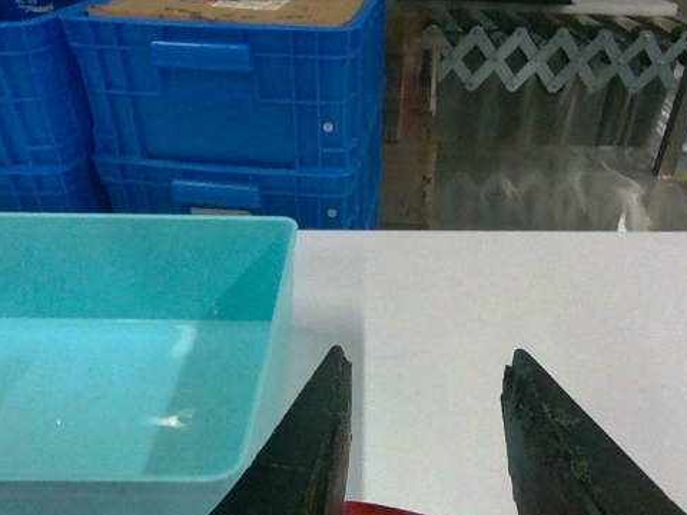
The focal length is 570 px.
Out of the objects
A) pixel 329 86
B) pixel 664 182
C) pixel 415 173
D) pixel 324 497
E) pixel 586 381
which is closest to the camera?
pixel 324 497

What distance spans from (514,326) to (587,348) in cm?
6.3

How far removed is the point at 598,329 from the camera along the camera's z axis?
0.501m

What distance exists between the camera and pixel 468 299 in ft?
1.752

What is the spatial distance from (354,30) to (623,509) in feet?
1.863

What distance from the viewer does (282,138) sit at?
636 millimetres

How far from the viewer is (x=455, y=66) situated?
4.777 ft

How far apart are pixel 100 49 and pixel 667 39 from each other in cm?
141.3

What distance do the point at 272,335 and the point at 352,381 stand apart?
0.424 feet

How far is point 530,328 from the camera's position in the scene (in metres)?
0.502

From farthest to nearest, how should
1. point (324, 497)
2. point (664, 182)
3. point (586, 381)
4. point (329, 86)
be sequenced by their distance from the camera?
point (664, 182)
point (329, 86)
point (586, 381)
point (324, 497)

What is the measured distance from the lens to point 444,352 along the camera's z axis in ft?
1.553

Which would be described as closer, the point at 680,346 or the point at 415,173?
the point at 680,346

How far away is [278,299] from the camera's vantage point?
0.361m

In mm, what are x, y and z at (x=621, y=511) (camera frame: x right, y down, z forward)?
(32, 29, 65)

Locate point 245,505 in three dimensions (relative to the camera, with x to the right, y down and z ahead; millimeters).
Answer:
(-11, 29, 67)

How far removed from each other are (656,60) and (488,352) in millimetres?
1334

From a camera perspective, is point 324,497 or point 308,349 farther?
point 308,349

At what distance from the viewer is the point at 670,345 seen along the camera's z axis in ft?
1.588

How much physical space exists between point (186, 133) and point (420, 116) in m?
0.625

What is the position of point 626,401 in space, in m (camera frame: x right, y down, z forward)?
(0.216, 0.111, 0.432)

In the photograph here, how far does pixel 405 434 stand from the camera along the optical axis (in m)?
0.403
